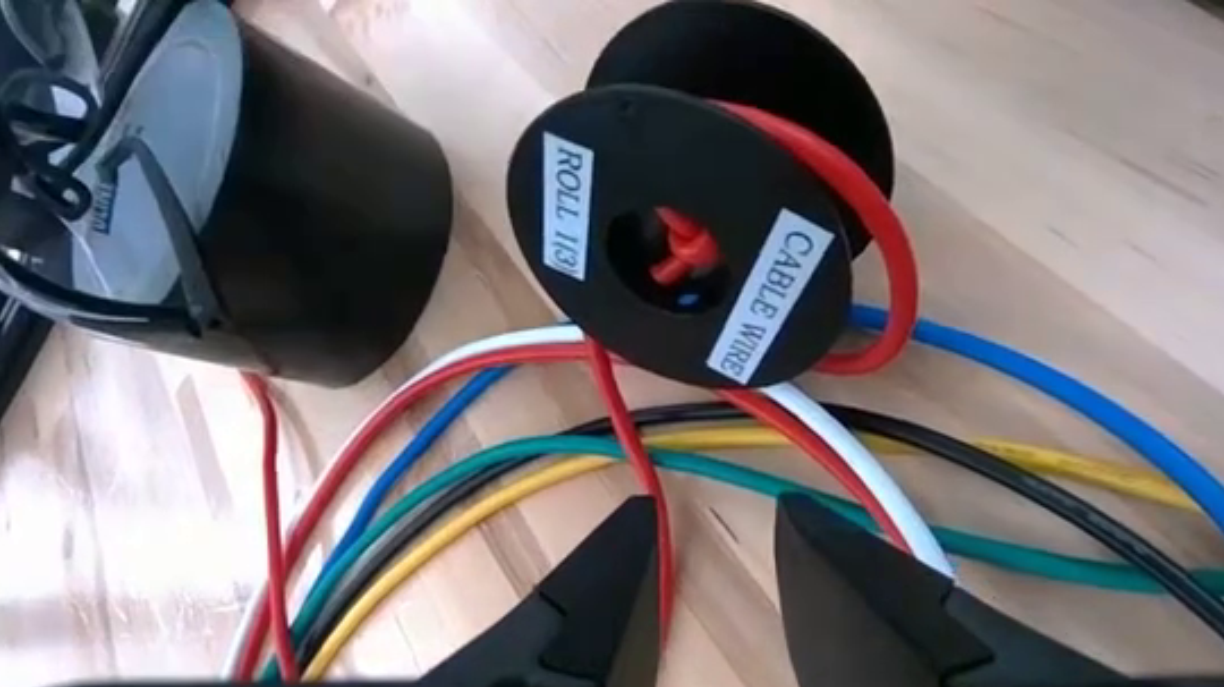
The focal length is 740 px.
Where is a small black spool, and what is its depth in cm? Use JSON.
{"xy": [644, 146], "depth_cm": 11.6}
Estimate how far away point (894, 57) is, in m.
0.170
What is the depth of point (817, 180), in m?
0.111
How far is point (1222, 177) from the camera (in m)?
0.129
